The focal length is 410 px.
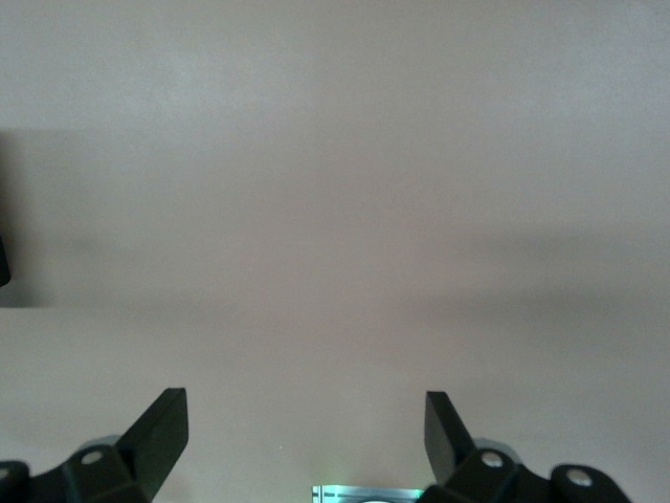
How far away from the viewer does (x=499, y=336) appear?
55.2 cm

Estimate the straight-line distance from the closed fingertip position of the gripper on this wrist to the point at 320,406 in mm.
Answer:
470

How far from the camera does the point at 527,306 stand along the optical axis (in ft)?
1.765

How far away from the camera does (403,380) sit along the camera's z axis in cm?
58.1

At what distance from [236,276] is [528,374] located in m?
0.430

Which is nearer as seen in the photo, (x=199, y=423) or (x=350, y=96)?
(x=350, y=96)

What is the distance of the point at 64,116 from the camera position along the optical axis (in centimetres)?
51.7

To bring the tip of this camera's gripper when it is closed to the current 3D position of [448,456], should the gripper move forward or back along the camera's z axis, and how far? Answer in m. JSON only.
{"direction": "back", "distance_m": 0.046}

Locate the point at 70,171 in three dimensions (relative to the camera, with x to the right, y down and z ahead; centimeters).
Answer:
(-35.7, -10.9, 53.6)

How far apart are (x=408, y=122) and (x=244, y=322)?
348mm

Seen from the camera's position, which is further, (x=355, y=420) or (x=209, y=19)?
(x=355, y=420)

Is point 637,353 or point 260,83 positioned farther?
point 637,353

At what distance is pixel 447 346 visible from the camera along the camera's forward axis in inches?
22.11

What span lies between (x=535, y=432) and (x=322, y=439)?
31.5 cm

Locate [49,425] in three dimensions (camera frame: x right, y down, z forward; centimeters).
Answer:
(-46.8, 28.1, 65.3)

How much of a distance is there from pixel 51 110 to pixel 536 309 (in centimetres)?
68.5

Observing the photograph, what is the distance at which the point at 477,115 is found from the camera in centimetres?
48.0

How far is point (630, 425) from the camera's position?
573 mm

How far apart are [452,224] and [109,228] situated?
1.516ft

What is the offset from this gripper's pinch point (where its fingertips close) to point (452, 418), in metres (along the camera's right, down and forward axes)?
(0.046, -0.009, -0.040)

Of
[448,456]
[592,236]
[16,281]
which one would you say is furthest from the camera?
[16,281]

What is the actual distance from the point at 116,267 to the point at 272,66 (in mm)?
349

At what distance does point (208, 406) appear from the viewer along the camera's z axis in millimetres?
619

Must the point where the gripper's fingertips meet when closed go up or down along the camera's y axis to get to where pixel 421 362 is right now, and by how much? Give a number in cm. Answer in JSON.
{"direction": "down", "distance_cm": 9.4}

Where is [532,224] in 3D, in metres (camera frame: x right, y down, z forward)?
(0.246, -0.036, 0.509)

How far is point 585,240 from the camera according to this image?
509 millimetres

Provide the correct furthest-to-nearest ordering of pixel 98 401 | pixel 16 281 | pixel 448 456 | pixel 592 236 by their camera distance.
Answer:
pixel 98 401 → pixel 16 281 → pixel 592 236 → pixel 448 456
